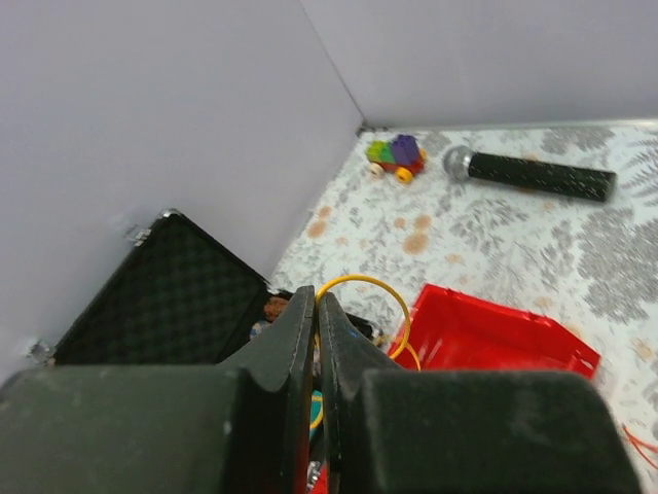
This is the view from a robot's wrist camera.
Out of the surface at [328, 20] and the surface at [103, 100], which is closer in?
=> The surface at [103, 100] sits closer.
The surface at [219, 304] nearer to the lens than the surface at [656, 291]?
=> No
Which lies at a shorter distance from the camera: the surface at [547, 281] or the surface at [648, 385]?
=> That's the surface at [648, 385].
